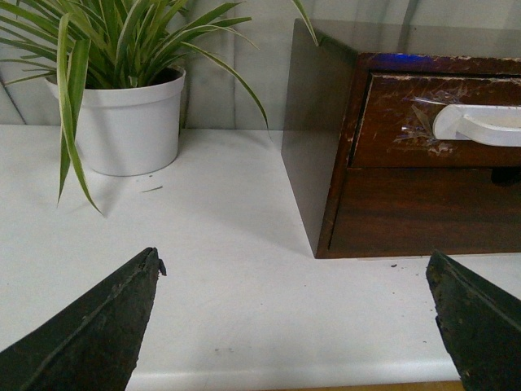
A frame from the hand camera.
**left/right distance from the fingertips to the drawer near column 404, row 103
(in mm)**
Right by 104 mm

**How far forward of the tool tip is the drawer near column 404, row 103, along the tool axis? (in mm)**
181 mm

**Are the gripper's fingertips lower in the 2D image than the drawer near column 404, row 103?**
Yes

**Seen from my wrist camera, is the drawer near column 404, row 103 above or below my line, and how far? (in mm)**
Up by 5 mm

